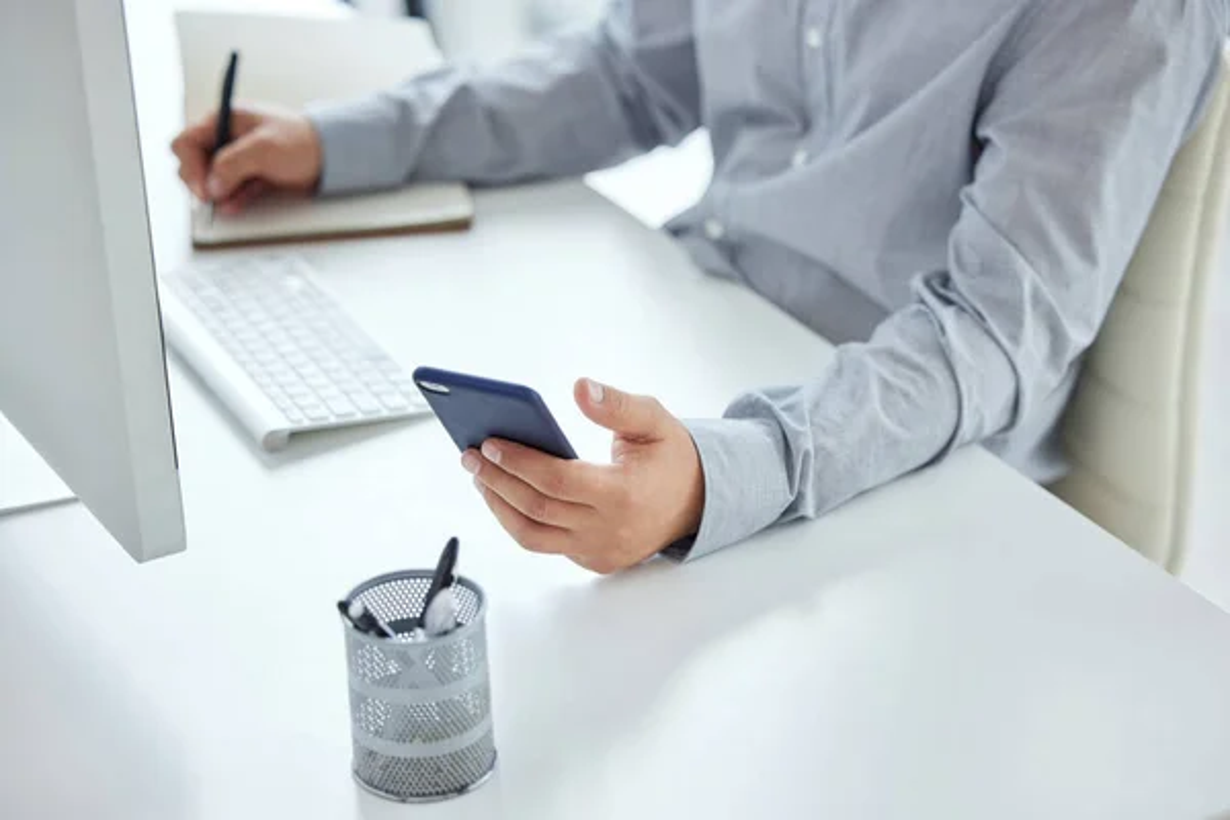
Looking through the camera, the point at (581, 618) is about 5 feet away.
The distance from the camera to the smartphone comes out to 5 feet.
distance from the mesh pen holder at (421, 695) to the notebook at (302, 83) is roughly 3 feet
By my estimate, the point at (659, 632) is 5 feet from the camera.
